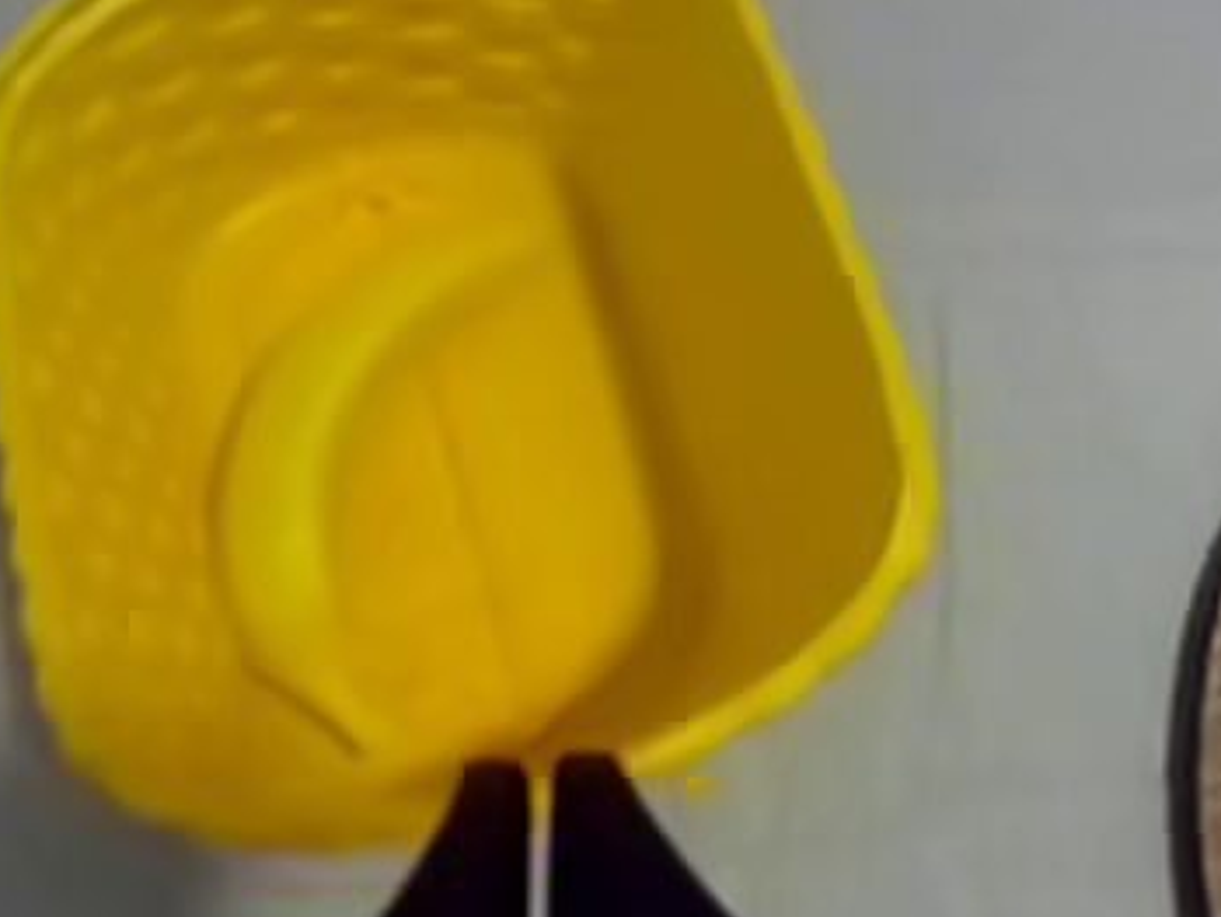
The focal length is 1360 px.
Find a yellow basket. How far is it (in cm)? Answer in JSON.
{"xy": [465, 455], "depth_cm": 39.1}
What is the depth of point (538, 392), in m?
0.397
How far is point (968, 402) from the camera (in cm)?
40.2
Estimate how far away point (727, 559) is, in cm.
36.5
